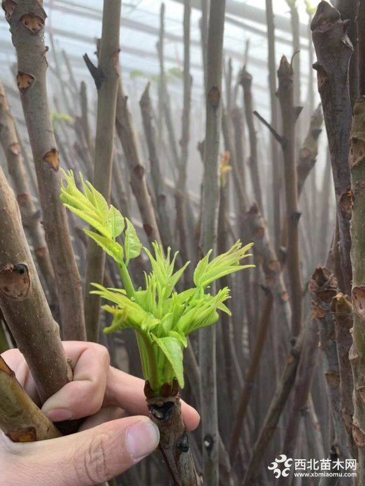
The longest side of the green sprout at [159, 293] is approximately 0.09m.
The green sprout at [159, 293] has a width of 0.06m.
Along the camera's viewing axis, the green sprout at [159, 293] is 0.25m out.
